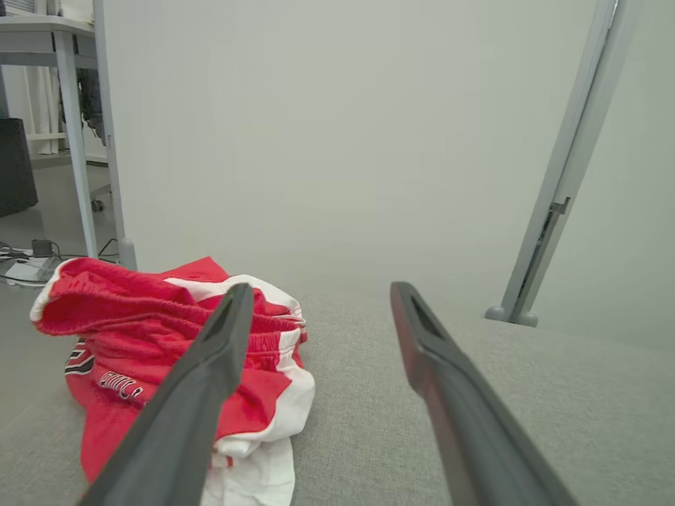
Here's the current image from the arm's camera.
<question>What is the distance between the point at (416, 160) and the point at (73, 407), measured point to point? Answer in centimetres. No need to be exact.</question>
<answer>66 centimetres</answer>
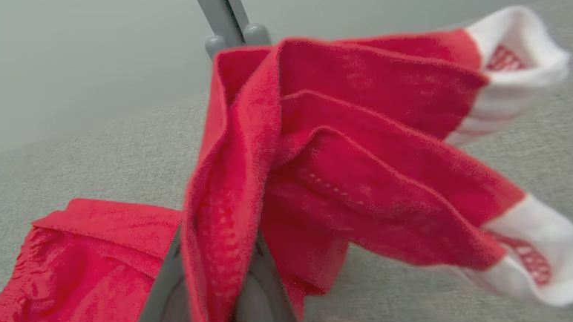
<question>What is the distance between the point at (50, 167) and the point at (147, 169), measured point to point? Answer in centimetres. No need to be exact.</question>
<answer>13 centimetres</answer>
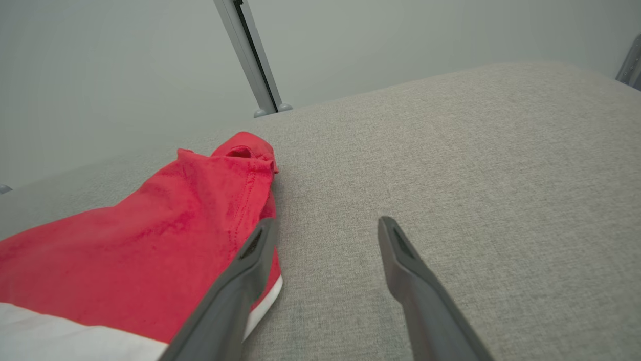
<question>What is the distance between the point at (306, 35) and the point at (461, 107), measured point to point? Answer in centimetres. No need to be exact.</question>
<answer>44 centimetres</answer>
